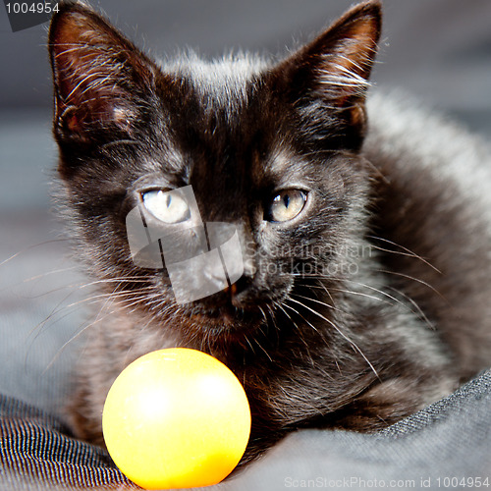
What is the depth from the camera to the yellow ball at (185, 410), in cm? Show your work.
Edge pixels: (101, 419), (251, 419)
True span parallel to the image plane ~ 3.9 cm
Span in pixels = 251 - 101 = 150 px
Focal length ~ 1510 px
Distance = focal length * true span / span in pixels = 1510 * 3.9 / 150 = 39.3 cm
